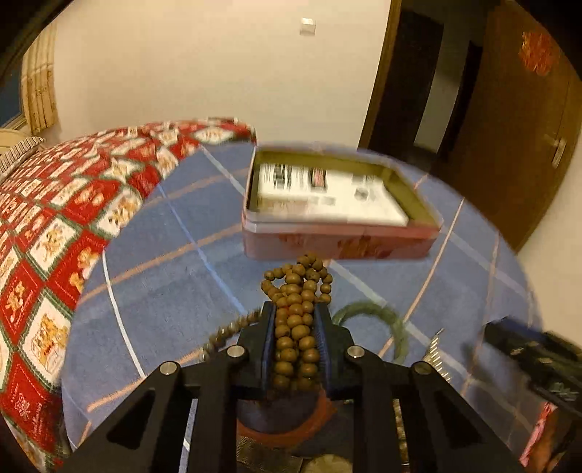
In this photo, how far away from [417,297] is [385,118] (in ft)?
9.893

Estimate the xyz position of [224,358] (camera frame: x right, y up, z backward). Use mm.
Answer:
(-26, -41, -75)

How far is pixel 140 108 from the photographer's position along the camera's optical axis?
3.753 feet

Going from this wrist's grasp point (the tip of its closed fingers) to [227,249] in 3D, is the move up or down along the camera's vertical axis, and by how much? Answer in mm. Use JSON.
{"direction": "up", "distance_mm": 36}

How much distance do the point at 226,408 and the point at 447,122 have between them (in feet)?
11.785

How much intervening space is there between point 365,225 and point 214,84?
4.852ft

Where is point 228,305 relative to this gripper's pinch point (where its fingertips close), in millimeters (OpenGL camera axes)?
(-49, -7, -32)

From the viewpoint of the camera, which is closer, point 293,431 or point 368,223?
point 293,431

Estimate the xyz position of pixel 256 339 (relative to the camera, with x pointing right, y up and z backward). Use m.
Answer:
(-0.016, -0.038, -0.089)

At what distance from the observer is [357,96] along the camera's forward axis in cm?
107.6

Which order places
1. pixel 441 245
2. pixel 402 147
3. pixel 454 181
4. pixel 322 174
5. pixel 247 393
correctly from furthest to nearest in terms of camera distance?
pixel 402 147
pixel 454 181
pixel 322 174
pixel 441 245
pixel 247 393

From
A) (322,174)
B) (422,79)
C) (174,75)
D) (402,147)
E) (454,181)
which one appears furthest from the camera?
(402,147)

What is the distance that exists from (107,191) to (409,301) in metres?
0.409

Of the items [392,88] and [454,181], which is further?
[392,88]

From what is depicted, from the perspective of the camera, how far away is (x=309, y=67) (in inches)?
38.52

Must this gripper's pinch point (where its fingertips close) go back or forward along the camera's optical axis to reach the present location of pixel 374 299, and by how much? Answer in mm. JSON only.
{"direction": "forward", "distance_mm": 52}

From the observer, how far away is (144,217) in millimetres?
206

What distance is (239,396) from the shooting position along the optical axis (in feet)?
0.214

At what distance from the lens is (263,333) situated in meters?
0.092

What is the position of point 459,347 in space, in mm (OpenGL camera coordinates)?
(153, -89, -149)

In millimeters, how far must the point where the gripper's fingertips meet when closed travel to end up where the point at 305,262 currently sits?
30

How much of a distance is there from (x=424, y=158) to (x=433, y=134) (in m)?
0.403

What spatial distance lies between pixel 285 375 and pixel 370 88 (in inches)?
57.42

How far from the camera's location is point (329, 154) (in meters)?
0.282

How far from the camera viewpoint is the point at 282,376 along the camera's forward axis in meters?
0.087

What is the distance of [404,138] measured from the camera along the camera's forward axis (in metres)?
2.555

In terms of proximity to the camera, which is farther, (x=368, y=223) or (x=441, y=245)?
(x=441, y=245)
